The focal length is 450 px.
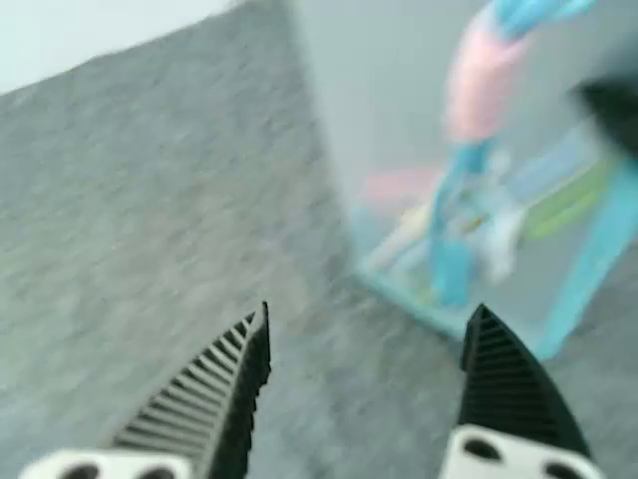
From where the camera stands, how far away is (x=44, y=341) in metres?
0.303

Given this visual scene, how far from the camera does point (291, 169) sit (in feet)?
1.022

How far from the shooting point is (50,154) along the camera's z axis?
13.77 inches

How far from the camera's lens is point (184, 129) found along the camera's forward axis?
13.24 inches

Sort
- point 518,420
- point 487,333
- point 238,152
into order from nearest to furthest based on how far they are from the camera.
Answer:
point 518,420 < point 487,333 < point 238,152

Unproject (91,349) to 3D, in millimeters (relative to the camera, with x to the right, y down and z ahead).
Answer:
(-146, 70, 295)

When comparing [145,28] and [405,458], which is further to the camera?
[145,28]

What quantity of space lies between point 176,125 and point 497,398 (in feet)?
1.017

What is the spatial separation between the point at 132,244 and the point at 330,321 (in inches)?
5.89

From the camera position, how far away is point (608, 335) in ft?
0.818

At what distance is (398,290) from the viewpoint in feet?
0.896

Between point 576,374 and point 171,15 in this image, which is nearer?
point 576,374

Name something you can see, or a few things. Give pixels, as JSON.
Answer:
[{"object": "pouch wall", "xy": [420, 120]}]

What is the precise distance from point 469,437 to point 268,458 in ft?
0.684

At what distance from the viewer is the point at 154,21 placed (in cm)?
37.2

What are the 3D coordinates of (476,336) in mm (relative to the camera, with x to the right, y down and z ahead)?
(39, 23, 109)

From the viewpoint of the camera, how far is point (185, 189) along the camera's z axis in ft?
1.052

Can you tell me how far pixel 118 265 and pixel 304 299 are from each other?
0.438ft
